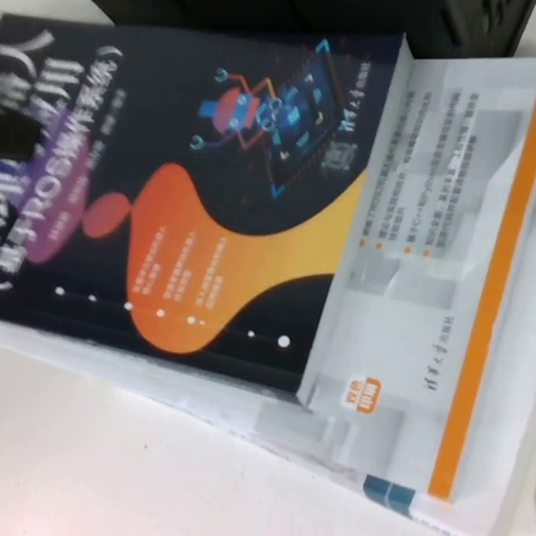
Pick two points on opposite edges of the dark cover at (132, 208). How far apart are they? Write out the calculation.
Actual size ≈ 17.5 cm
Edges: (99, 341), (177, 29)
Size in pixels = √((177 - 99)² + (341 - 29)²) = 322 px
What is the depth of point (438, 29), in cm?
32.1
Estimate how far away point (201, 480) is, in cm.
35.9
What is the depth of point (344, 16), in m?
0.346
